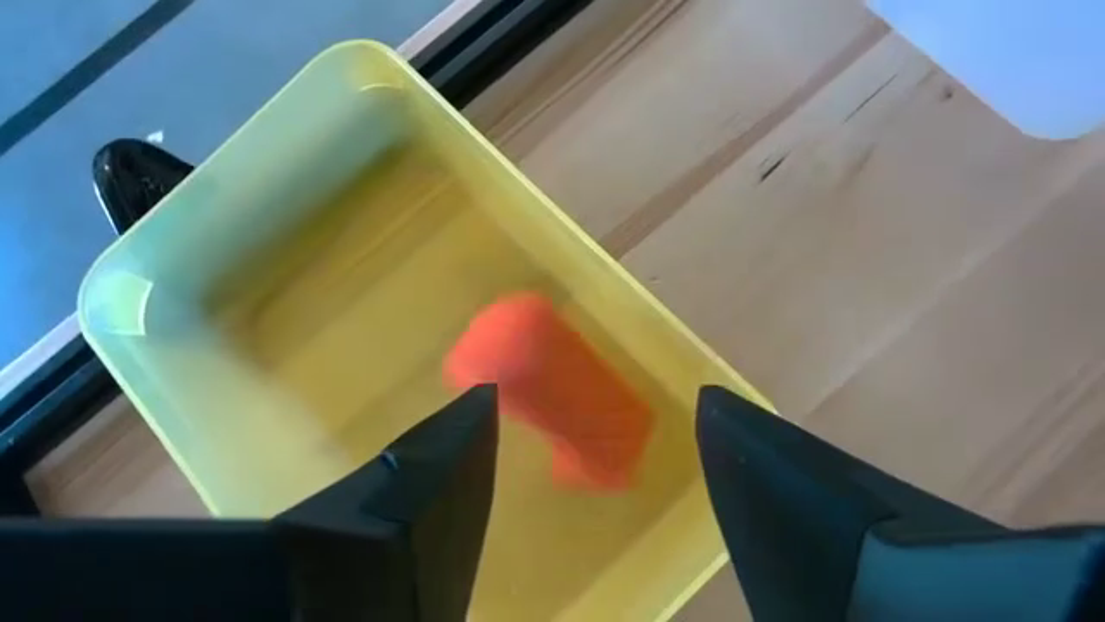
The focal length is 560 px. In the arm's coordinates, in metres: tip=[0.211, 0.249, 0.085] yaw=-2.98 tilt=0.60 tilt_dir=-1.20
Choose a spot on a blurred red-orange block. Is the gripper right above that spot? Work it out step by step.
Blurred red-orange block: pixel (553, 389)
Where the gripper would land: (622, 430)
Offset right in the picture ~ -0.023 m
Offset up in the picture ~ 0.013 m
Picture right, in the arm's axes = (cos(yaw), sin(yaw)) = (cos(-2.98), sin(-2.98)) = (-0.987, -0.161)
Picture up, in the arm's axes = (-sin(yaw), cos(yaw)) = (0.161, -0.987)
Move = offset right * picture right + offset up * picture up = -0.023 * (-0.987, -0.161) + 0.013 * (0.161, -0.987) = (0.025, -0.009) m
New position = tip + move = (0.211, 0.249) + (0.025, -0.009) = (0.236, 0.240) m
Distance to move = sqrt(0.025**2 + (-0.009)**2) = 0.027 m
Lined up (within 0.02 m)? 0.027 >= 0.02, so no
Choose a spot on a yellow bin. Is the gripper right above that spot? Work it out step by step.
Yellow bin: pixel (121, 294)
Where the gripper would land: (622, 430)
Offset right in the picture ~ -0.159 m
Offset up in the picture ~ 0.041 m
Picture right, in the arm's axes = (cos(yaw), sin(yaw)) = (cos(-2.98), sin(-2.98)) = (-0.987, -0.161)
Picture up, in the arm's axes = (-sin(yaw), cos(yaw)) = (0.161, -0.987)
Move = offset right * picture right + offset up * picture up = -0.159 * (-0.987, -0.161) + 0.041 * (0.161, -0.987) = (0.164, -0.015) m
New position = tip + move = (0.211, 0.249) + (0.164, -0.015) = (0.375, 0.234) m
Distance to move = sqrt(0.164**2 + (-0.015)**2) = 0.165 m
Lined up (within 0.02 m)? 0.165 >= 0.02, so no
